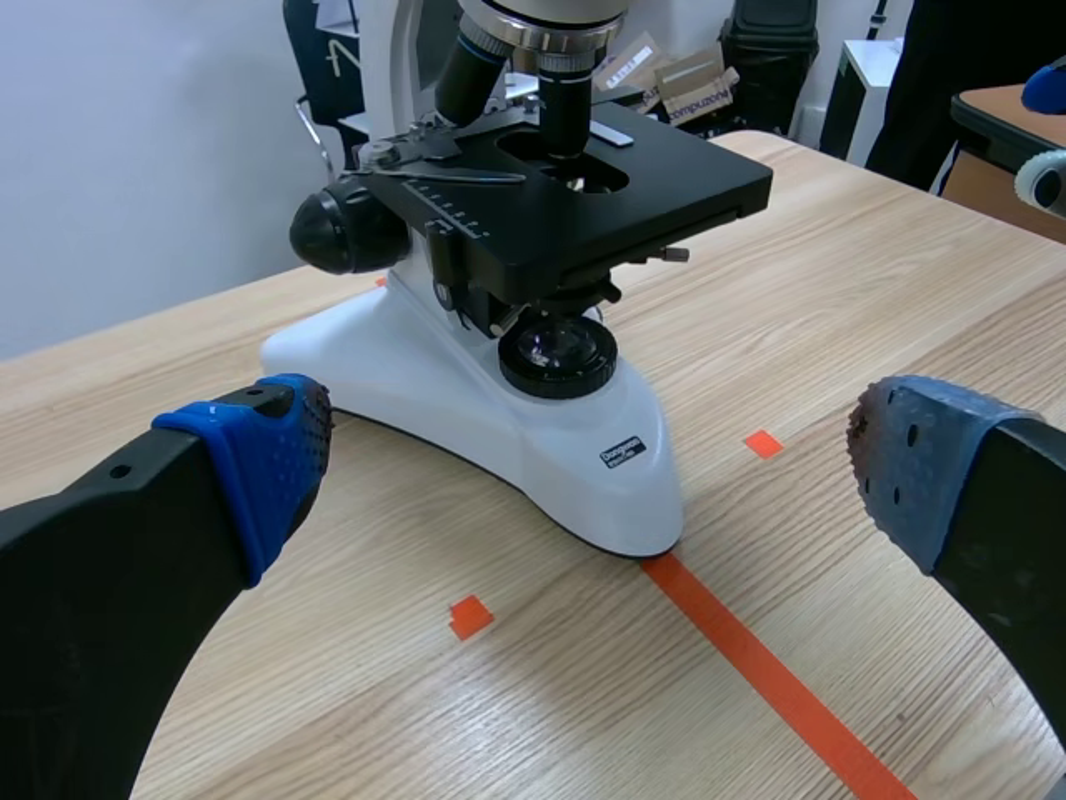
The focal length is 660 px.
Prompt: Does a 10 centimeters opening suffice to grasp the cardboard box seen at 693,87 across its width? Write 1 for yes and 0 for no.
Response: 0

